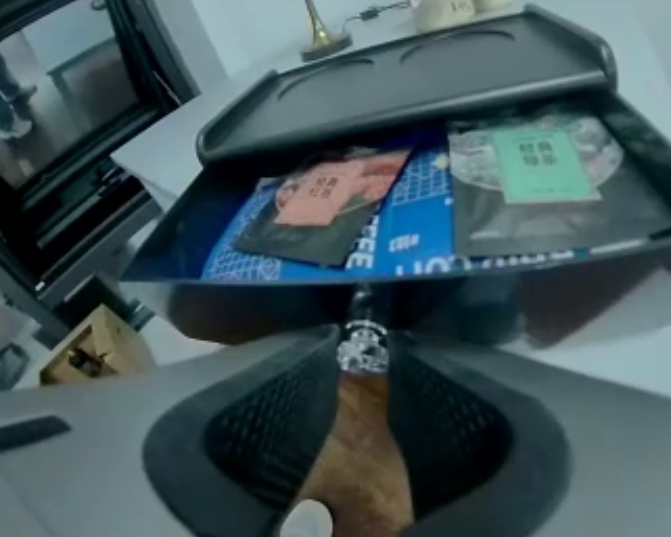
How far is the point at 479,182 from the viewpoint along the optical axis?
0.396 feet

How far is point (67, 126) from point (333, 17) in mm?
1381

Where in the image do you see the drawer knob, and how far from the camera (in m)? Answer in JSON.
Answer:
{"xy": [360, 347], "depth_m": 0.109}

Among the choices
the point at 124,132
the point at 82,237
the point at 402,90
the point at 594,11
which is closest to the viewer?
the point at 402,90

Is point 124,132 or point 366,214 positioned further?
point 124,132

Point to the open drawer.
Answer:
[565,285]

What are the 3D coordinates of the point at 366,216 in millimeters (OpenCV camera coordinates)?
(14, -22, 135)

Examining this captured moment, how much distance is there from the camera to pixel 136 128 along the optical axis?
1.34m

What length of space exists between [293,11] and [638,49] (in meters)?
1.07

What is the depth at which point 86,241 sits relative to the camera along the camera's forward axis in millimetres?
982

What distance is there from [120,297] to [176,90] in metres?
0.86

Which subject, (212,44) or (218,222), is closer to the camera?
(218,222)

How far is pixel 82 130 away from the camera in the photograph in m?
1.24

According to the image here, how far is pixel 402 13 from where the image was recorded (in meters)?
0.66

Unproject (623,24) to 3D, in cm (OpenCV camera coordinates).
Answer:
(39.2, -29.5, 23.2)

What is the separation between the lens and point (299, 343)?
10.4 cm

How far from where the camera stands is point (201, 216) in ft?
0.60

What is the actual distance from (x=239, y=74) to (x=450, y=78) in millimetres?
850

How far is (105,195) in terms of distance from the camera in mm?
1137
